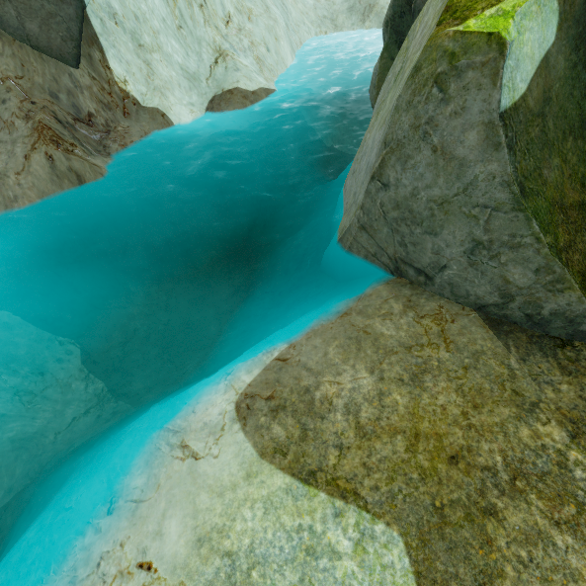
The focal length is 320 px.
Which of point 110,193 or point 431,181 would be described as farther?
point 110,193

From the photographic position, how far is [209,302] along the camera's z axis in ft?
48.8

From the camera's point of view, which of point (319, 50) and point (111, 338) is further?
point (319, 50)

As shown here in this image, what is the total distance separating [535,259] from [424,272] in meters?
2.08

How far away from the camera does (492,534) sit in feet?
15.3

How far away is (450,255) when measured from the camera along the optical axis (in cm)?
672

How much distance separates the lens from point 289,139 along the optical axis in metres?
19.4

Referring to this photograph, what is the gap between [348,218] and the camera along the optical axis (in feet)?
29.1

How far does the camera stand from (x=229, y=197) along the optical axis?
16.4m

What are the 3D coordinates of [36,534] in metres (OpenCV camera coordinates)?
(-4.68, 4.38, 5.83)

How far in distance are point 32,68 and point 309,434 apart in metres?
17.1

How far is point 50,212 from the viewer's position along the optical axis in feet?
40.1

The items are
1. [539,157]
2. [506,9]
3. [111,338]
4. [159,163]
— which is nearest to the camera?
[506,9]

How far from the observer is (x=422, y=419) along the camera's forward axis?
5741 millimetres

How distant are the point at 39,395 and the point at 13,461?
6.78 feet

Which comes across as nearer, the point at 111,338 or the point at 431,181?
the point at 431,181

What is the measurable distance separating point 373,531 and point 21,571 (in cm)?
578

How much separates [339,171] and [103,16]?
586 inches

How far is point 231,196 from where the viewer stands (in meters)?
16.5

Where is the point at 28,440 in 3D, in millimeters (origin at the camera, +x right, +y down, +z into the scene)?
(-8709, 4822, 10455)

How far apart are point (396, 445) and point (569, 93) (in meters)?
6.80

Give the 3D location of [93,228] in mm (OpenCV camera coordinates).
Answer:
(-8448, -2741, 13252)

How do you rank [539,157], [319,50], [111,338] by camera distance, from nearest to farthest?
1. [539,157]
2. [111,338]
3. [319,50]
